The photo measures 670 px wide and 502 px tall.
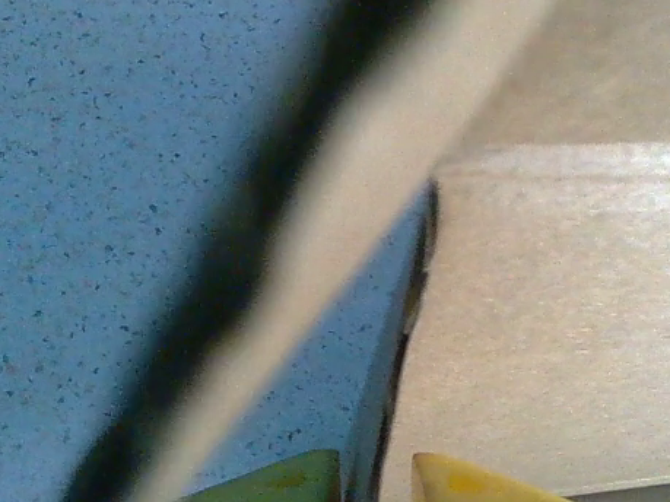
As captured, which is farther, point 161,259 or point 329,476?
point 161,259

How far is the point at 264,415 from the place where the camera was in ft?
0.779

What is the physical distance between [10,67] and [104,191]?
3.29 inches

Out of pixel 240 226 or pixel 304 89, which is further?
pixel 304 89

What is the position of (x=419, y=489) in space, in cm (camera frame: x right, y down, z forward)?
(1.2, 3.3, 7.8)

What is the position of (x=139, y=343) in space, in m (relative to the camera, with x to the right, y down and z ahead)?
(-0.082, 0.039, 0.244)

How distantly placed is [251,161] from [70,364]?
12.2 centimetres

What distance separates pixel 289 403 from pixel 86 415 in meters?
0.081

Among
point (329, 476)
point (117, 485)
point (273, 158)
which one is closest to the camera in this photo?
point (329, 476)

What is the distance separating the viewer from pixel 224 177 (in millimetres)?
278

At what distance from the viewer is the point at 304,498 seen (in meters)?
0.073

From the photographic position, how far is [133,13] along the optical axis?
12.18 inches

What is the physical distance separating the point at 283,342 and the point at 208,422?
0.150 feet

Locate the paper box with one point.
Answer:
(631, 318)

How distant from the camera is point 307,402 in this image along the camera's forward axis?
0.792ft

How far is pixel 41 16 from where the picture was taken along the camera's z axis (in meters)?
0.302

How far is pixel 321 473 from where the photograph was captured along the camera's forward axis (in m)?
0.080

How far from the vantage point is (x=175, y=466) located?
22.6cm
